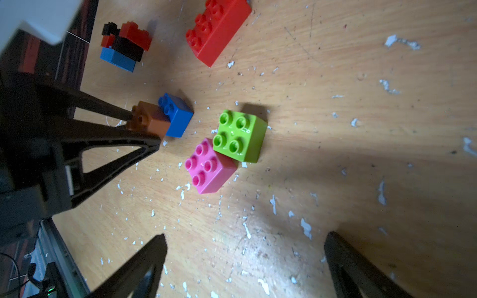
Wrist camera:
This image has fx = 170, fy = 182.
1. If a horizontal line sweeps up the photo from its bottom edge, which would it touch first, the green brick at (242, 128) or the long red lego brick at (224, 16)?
the green brick
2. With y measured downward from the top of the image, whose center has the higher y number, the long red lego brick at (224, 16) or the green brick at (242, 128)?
the green brick
